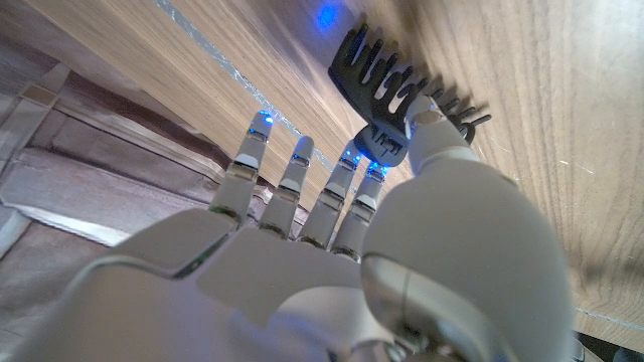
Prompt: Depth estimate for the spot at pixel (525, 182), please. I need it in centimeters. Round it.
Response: Depth: 20 cm.

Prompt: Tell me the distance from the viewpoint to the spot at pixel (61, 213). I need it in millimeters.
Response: The depth is 314 mm.

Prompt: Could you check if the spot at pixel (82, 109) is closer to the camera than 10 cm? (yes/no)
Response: no

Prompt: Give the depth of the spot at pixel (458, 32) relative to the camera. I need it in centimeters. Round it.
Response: The camera is 12 cm from the spot at pixel (458, 32).

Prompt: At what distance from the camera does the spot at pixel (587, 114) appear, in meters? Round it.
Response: Its depth is about 0.13 m.

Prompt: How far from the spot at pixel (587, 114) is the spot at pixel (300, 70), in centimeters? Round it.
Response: 20 cm or so.

